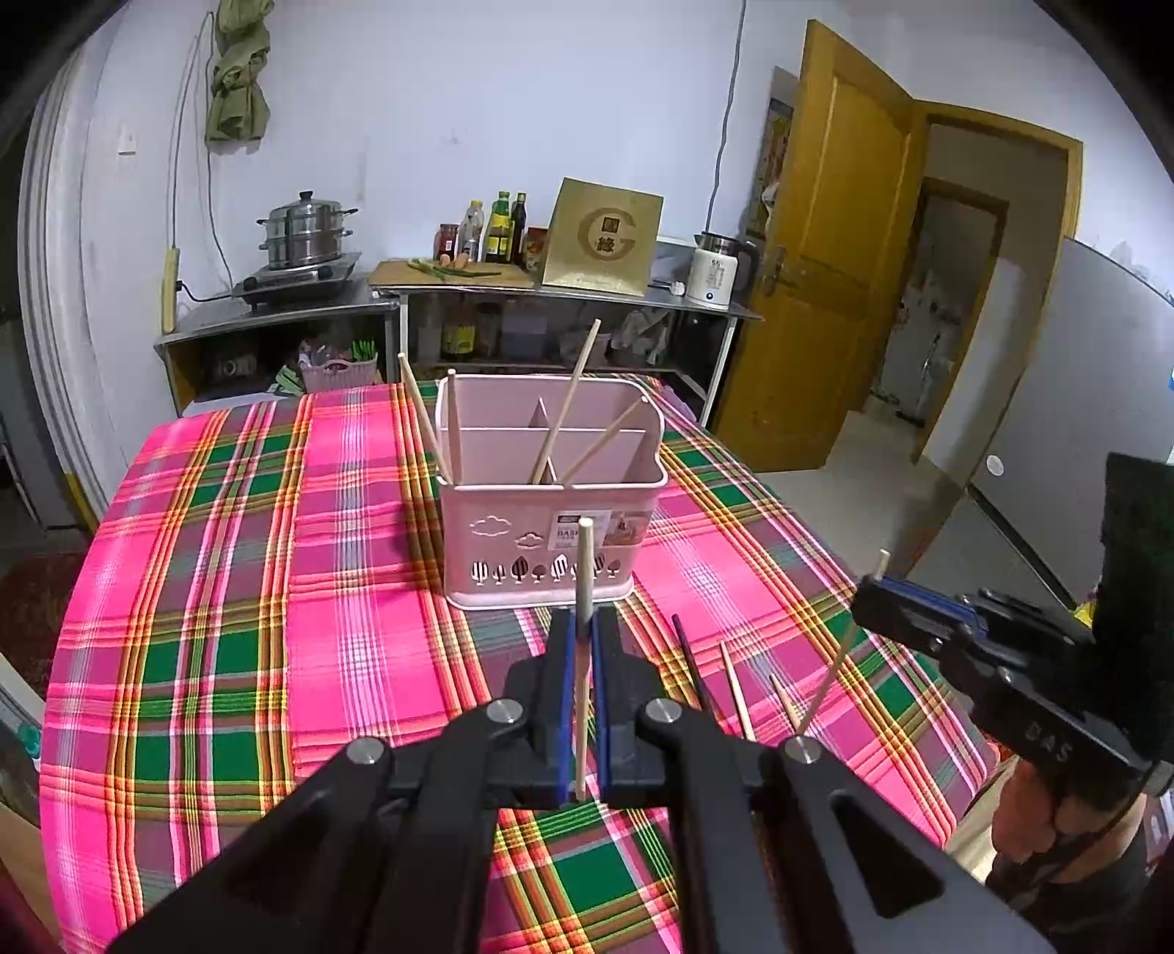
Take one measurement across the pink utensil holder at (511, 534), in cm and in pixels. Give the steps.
Real size ≈ 13.5 cm
Edges: (439, 492), (659, 492)
Size in pixels = 659 − 439 = 220 px
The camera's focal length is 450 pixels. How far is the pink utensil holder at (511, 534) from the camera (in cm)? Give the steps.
Depth = focal length × real size ÷ size in pixels = 450 × 13.5 ÷ 220 = 27.6 cm
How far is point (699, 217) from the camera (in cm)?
145.9
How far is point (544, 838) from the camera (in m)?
0.197
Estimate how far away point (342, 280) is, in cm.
92.0
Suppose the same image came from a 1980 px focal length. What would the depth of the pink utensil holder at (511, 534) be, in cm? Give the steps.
Depth = focal length × real size ÷ size in pixels = 1980 × 13.5 ÷ 220 = 121.5 cm
